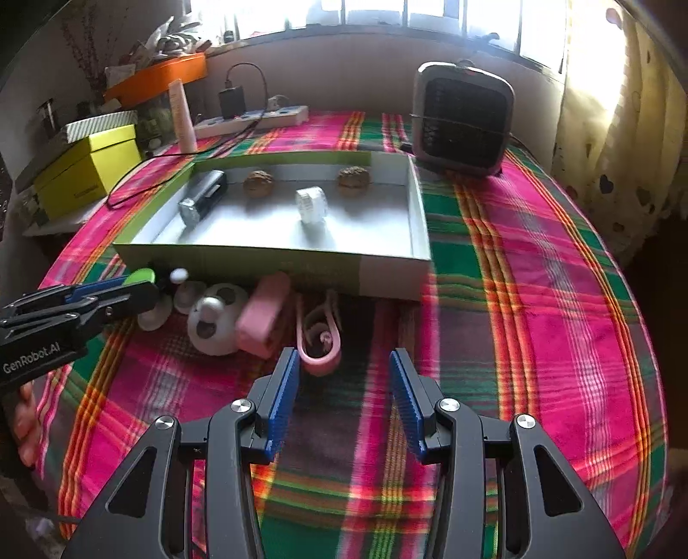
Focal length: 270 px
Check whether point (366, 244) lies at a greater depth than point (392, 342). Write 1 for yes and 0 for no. 1
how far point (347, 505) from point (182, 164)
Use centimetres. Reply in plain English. Around 47.1 centimetres, point to point.
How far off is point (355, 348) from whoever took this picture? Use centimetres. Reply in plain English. About 14.3 centimetres.
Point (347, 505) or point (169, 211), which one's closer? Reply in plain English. Point (347, 505) is nearer the lens.
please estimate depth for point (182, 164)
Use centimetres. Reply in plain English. 34.0 centimetres or so.
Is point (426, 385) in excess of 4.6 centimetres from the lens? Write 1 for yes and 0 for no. 1
